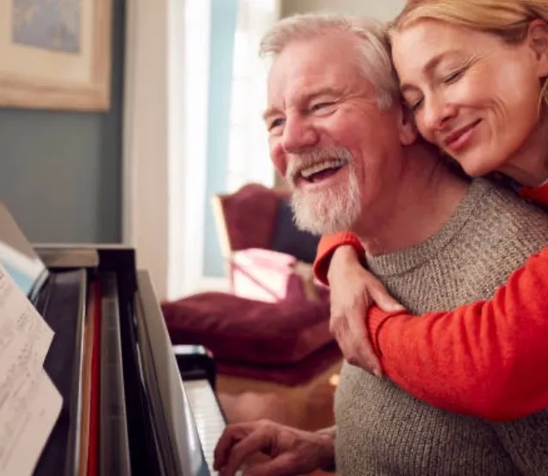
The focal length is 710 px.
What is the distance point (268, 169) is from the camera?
445 centimetres

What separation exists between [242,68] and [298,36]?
10.8 ft

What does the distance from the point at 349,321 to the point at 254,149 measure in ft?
11.4

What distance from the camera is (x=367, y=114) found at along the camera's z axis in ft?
3.50

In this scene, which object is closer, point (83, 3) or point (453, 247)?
point (453, 247)

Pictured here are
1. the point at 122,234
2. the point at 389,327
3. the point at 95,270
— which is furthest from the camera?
the point at 122,234

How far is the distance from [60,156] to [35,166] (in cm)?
14

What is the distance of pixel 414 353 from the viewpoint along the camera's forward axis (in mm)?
870

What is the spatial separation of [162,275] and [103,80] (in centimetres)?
102

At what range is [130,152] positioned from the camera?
3.40 meters

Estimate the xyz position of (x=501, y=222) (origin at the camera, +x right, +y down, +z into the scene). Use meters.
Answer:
(0.30, -0.02, 0.94)

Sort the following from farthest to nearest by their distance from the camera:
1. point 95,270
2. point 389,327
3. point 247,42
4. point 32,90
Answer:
point 247,42
point 32,90
point 95,270
point 389,327

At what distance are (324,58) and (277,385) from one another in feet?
5.73

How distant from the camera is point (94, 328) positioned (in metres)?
1.16

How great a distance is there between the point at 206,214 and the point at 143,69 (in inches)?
47.6

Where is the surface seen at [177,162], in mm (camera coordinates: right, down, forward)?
(-519, -407, 3816)

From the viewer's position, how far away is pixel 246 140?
4.41m

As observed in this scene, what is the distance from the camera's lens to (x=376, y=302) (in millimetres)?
1037

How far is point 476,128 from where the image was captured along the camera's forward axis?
93cm

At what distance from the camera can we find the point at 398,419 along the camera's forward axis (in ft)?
3.34

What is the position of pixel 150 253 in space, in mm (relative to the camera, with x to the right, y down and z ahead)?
(-627, 76, 3582)

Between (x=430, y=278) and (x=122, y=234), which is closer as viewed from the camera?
(x=430, y=278)

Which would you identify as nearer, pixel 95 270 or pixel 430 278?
pixel 430 278
